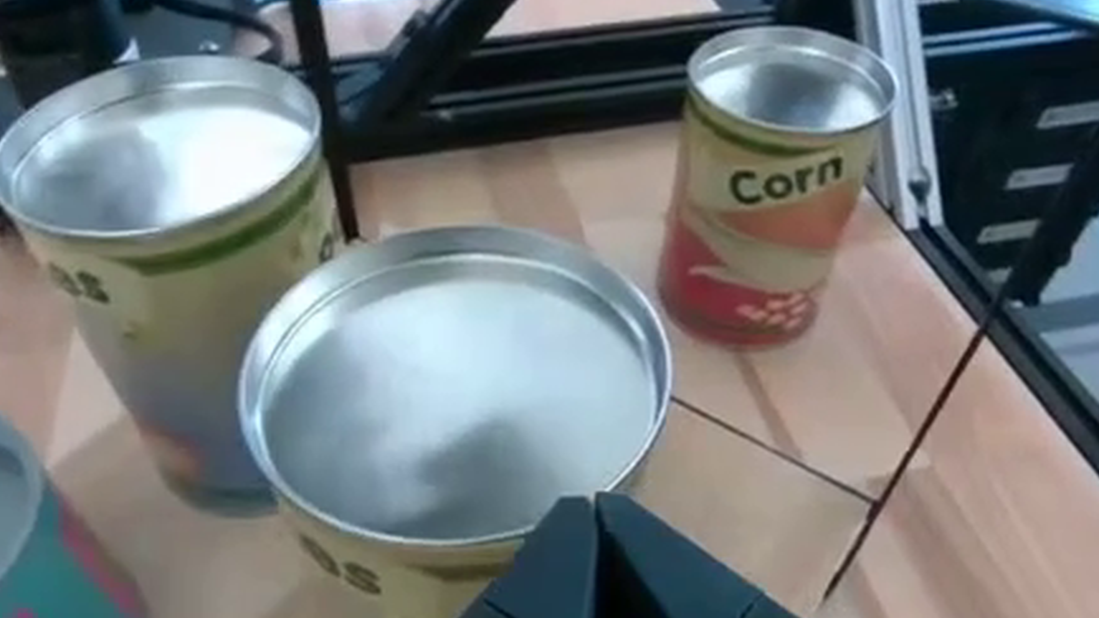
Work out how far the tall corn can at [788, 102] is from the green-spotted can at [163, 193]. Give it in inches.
6.9 inches
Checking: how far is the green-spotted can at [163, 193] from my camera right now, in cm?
15.2 centimetres
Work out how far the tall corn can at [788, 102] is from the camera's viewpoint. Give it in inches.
9.4 inches
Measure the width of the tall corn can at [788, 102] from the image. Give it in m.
0.056 metres
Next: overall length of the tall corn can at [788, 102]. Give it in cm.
10.4 centimetres
